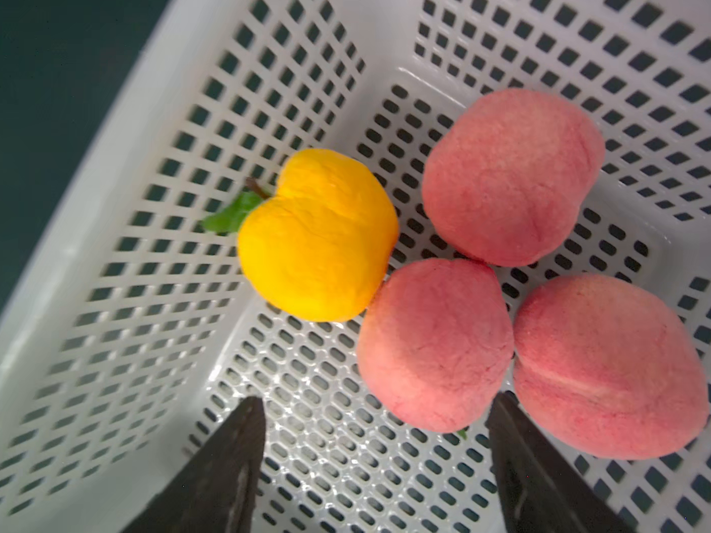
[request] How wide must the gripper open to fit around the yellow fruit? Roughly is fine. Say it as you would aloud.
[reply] Six centimetres
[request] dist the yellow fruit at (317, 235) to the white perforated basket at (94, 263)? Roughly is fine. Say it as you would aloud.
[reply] Eight centimetres
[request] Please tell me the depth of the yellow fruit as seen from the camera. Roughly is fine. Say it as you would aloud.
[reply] Fourteen centimetres
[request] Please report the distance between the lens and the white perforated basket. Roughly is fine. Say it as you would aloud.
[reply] Twelve centimetres
